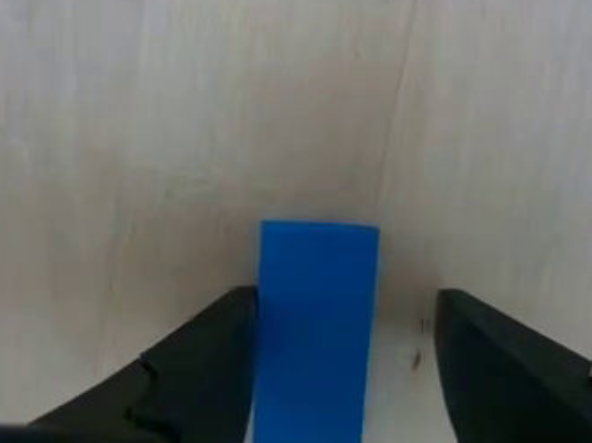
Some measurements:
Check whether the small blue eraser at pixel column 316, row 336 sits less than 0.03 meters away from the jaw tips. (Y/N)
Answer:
Y
